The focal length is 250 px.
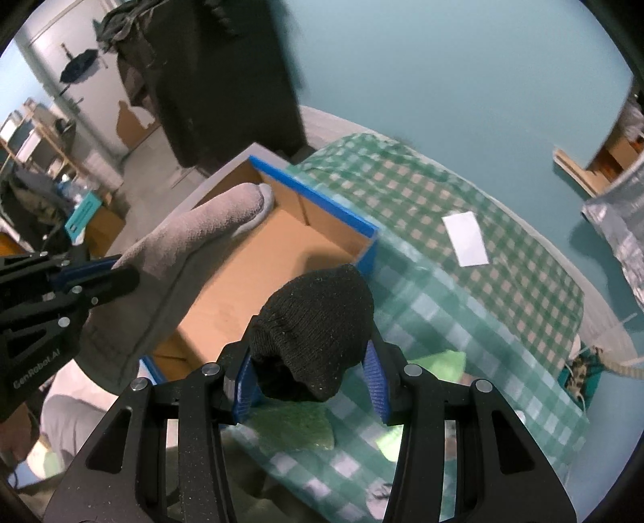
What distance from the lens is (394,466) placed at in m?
0.233

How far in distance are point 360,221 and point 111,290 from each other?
0.771 feet

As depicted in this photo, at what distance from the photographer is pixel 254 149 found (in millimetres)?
497

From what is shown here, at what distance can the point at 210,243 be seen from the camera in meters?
0.158

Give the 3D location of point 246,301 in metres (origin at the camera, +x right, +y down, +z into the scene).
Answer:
(-0.098, 0.062, 0.359)

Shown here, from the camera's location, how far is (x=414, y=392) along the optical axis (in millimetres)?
64

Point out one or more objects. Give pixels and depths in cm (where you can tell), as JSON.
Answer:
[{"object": "white card", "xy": [467, 239], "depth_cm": 66.4}, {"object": "box", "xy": [281, 249], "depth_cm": 38.6}, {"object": "green checkered cloth", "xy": [463, 281]}]

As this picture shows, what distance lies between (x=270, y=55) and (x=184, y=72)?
0.349 m

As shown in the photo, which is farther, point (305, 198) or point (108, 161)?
point (108, 161)

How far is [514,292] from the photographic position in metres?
0.586

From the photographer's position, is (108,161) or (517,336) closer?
(517,336)

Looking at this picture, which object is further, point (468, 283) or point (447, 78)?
point (468, 283)

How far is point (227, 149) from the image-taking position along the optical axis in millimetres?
880

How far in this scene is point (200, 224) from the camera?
14.8 centimetres

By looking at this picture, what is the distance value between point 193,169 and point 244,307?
1582 millimetres

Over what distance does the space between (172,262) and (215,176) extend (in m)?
0.400

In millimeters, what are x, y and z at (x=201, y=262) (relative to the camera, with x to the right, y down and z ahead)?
(-76, 2, 159)

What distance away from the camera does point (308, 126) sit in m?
1.098
